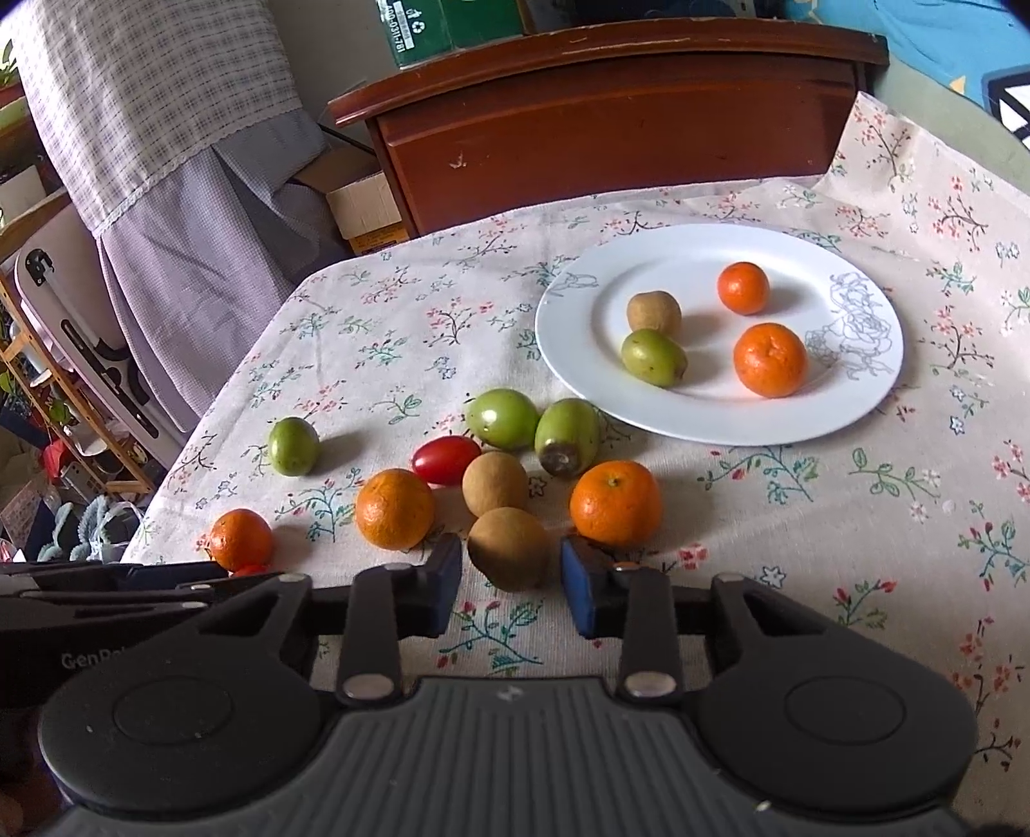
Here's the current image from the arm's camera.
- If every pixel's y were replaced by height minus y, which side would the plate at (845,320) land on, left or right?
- Right.
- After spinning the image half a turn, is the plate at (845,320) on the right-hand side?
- No.
